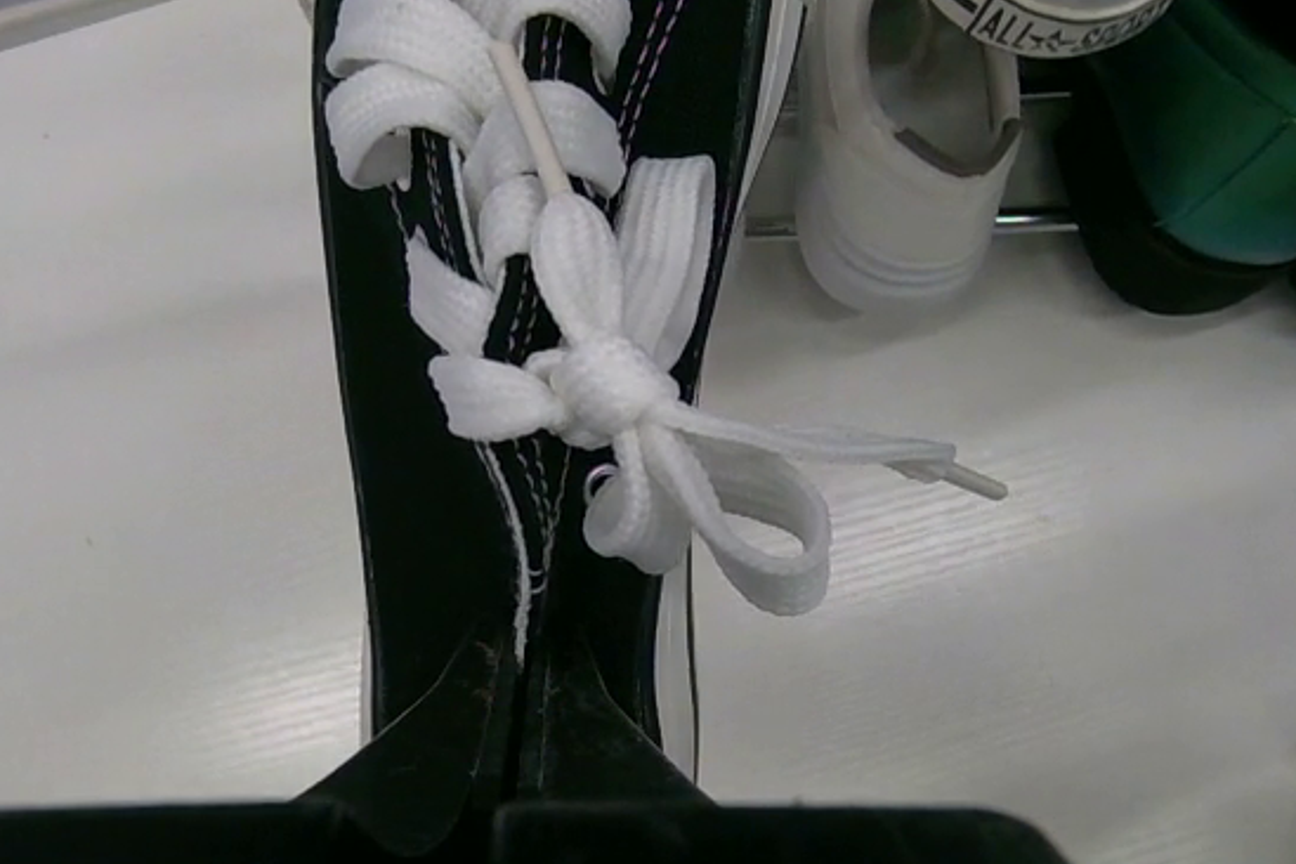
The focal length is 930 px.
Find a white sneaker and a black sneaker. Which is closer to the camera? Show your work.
White sneaker: at (910, 128), depth ≈ 29.7 cm
Black sneaker: at (1037, 3), depth ≈ 18.5 cm
Depths: 18.5 < 29.7
Closer to the camera: black sneaker
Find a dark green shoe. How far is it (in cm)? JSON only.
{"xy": [1188, 140], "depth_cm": 30.3}
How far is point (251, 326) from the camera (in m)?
0.407
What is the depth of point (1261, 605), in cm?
36.7
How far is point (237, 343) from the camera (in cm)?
40.6
